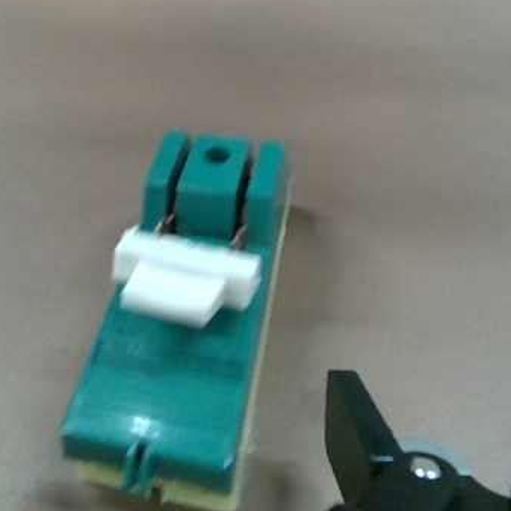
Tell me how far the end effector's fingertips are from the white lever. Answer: Approx. 3.9 cm.
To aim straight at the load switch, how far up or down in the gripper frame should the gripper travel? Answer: Up by 1.9 cm.
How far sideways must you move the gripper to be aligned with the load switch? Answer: Right by 0.7 cm.
